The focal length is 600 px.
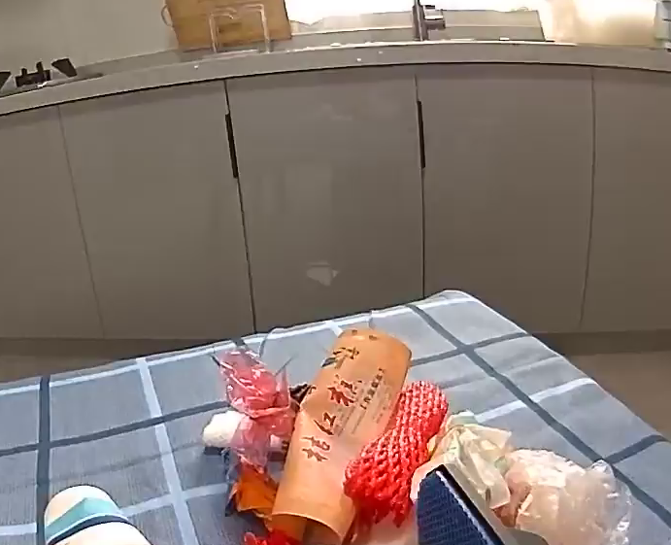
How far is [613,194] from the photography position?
134.1cm

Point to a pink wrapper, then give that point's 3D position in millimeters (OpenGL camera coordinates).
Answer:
[253, 394], at (-43, -65, -315)

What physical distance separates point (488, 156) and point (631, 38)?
0.48 metres

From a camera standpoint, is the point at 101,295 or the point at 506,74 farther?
the point at 101,295

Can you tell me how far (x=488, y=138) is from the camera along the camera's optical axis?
1311 mm

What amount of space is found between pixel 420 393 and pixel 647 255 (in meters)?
1.26

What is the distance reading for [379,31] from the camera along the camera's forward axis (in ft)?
5.71

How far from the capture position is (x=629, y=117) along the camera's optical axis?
1.27 meters

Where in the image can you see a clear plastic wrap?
(569,496)

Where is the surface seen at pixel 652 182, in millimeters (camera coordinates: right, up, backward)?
(795, 222, -1321)

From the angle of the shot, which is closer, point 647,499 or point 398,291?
point 647,499

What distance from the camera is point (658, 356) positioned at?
57.71 inches

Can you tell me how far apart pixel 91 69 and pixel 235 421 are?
1682 mm

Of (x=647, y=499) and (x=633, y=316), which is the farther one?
(x=633, y=316)

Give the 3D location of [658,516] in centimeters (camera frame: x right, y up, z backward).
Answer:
(24.8, -16.4, -36.6)

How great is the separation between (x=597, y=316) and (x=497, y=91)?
616 mm

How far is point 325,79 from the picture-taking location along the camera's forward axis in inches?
50.29

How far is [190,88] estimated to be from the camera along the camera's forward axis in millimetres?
1293

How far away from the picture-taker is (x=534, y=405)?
20.12 inches

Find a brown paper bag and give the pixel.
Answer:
(338, 438)
